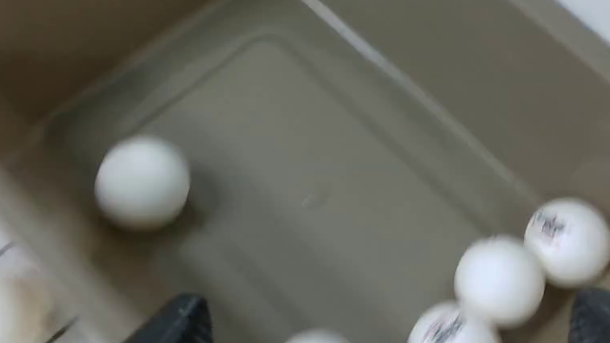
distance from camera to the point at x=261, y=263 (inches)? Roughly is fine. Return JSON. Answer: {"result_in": 14}
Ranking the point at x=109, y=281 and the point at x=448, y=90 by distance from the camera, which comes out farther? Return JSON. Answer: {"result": "point at x=448, y=90"}
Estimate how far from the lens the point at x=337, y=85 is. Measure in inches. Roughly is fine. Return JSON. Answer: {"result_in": 15}
